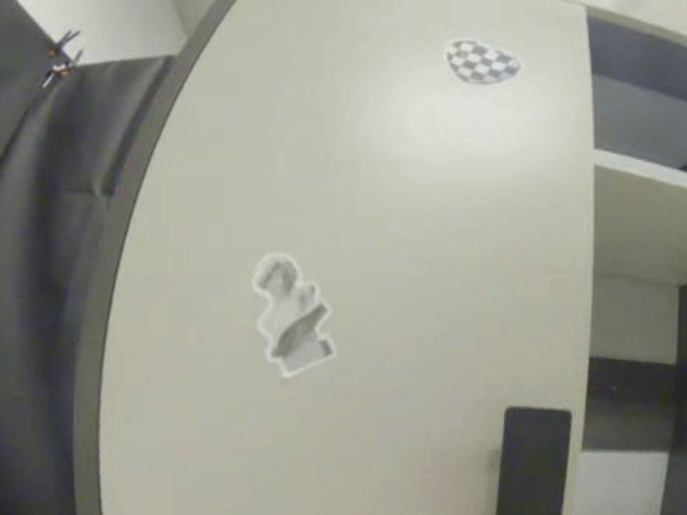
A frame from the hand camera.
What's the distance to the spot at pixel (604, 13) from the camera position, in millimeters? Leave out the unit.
330

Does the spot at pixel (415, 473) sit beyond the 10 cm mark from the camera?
yes

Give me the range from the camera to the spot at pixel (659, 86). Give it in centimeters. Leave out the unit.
38.4

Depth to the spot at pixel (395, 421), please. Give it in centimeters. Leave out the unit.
23.4

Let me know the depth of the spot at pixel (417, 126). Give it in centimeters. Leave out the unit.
28.1

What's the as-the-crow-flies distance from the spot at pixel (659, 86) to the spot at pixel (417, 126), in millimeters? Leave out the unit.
284

